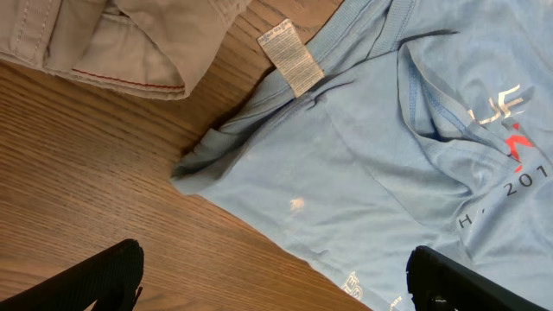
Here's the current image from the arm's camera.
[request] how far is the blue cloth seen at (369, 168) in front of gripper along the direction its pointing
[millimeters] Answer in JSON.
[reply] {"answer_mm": 142}
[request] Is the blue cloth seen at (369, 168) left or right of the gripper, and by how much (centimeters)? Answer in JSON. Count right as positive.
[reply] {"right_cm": 8.0}
